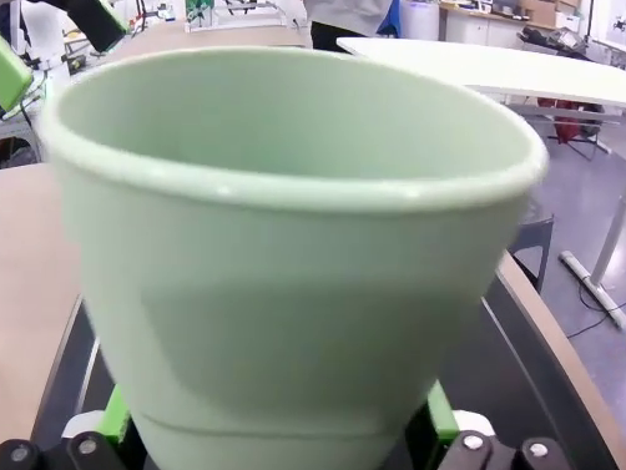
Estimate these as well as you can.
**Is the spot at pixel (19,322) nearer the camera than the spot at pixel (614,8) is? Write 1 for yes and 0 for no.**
1

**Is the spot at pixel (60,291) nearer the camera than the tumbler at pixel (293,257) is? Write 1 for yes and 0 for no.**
0

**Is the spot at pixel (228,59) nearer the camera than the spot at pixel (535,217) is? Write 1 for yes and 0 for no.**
1

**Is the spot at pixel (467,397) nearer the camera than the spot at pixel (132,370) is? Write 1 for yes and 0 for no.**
0

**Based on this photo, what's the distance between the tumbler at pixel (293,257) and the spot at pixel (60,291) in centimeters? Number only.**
29.3

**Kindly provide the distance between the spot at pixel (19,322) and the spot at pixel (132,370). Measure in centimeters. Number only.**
24.7

